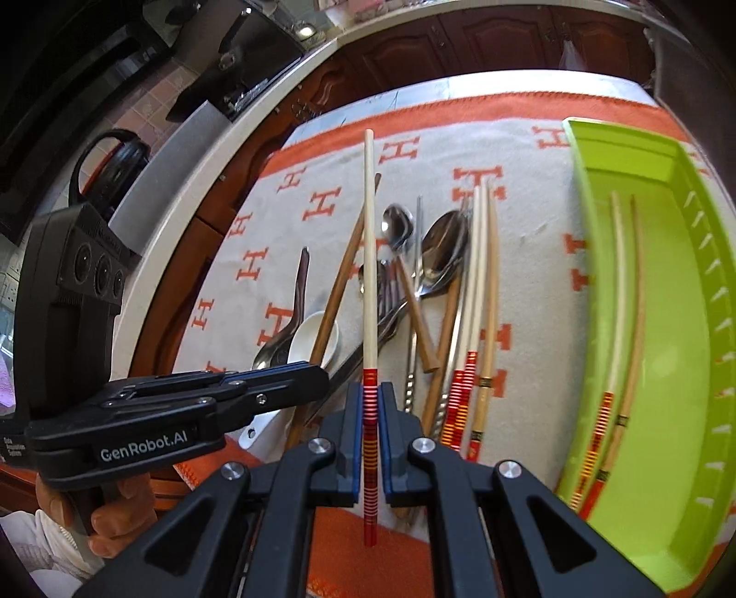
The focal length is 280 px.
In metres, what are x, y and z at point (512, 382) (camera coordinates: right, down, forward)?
(0.083, 0.038, 0.145)

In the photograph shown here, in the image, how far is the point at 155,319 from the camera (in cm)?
36.8

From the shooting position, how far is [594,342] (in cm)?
11.1

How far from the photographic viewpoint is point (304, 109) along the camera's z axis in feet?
1.890

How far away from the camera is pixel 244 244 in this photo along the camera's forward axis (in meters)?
0.357

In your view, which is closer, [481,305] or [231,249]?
[481,305]

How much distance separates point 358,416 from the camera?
0.097m

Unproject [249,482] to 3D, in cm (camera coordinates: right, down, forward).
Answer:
(-3.4, 4.7, 6.5)

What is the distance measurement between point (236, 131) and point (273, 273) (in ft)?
1.233

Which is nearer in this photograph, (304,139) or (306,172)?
(306,172)

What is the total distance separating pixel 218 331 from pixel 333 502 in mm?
299

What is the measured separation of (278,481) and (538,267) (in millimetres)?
185

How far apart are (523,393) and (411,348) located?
0.078m

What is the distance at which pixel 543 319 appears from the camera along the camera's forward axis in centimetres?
14.9

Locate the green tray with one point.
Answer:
(667, 294)

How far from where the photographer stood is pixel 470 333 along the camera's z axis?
165mm

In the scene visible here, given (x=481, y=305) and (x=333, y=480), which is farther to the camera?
(x=481, y=305)

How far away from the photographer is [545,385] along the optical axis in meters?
0.134
